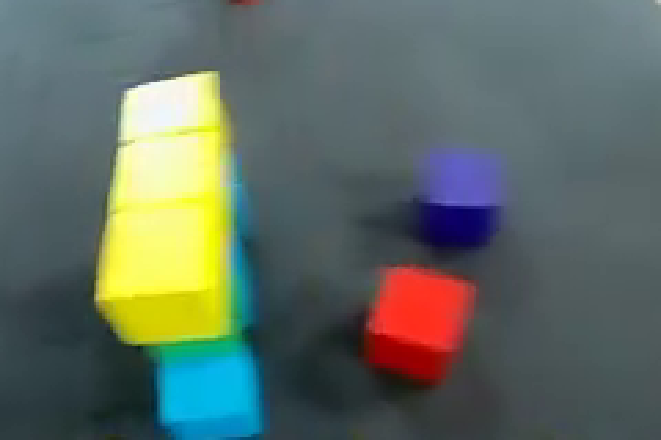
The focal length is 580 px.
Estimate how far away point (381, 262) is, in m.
0.260
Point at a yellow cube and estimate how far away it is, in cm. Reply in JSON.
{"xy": [163, 292], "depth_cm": 15.3}
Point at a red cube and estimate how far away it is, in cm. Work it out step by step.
Position in the image: (422, 306)
Edge pixels: (401, 376), (432, 270)
Size in pixels = √((432 - 401)² + (376 - 270)²) = 110 px
Actual size ≈ 4.3 cm
Distance = focal length · actual size / size in pixels = 580 · 4.3 / 110 = 22.7 cm
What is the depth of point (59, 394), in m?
0.227
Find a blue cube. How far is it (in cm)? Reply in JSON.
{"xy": [207, 389], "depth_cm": 19.6}
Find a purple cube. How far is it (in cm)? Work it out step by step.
Position in the image: (458, 182)
Edge pixels: (459, 149), (459, 246)
Size in pixels = 246 - 149 = 97 px
Actual size ≈ 4.3 cm
Distance = focal length · actual size / size in pixels = 580 · 4.3 / 97 = 25.7 cm
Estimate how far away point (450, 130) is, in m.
0.306
